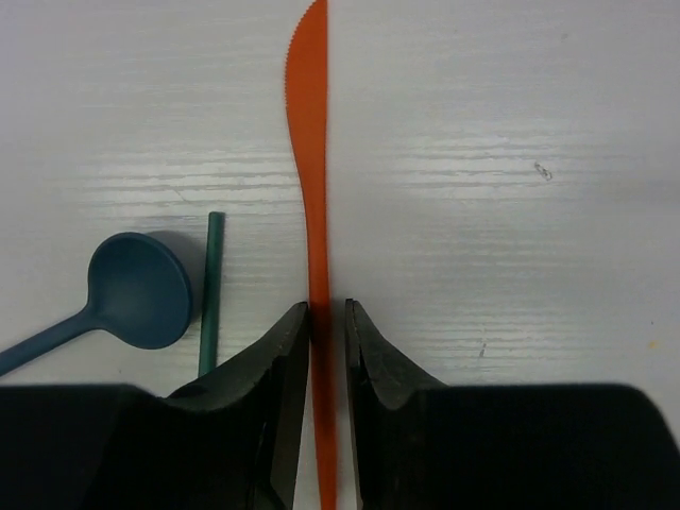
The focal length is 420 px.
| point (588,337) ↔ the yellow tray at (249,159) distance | no yellow tray in this image |
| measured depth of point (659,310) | 15.1 cm |
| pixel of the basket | no basket in view |
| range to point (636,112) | 14.2 cm |
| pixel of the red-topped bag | not found |
